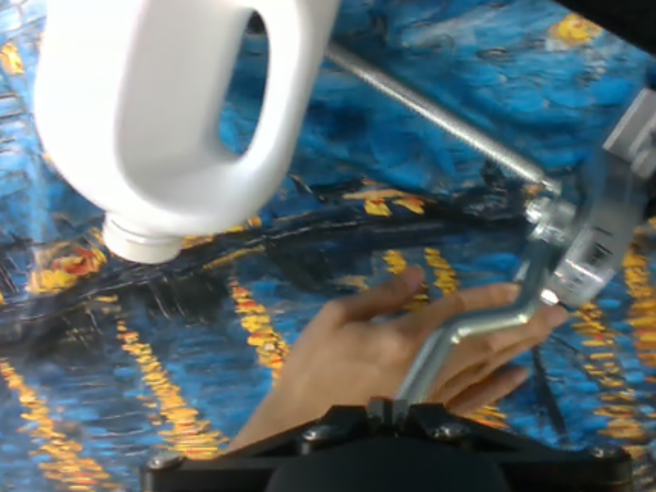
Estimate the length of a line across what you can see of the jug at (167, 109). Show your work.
Real size: about 12.4 cm
Endpoints: (34, 109), (305, 109)
Size in the image = 305 - 34 = 271 px
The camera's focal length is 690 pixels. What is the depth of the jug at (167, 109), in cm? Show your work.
Depth = focal length * real size / size in the image = 690 * 12.4 / 271 = 31.6 cm
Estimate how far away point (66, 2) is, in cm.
29.5
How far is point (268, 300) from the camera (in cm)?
48.9
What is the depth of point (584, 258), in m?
0.328
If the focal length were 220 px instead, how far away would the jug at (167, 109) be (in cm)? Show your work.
Depth = focal length * real size / size in the image = 220 * 12.4 / 271 = 10.1 cm
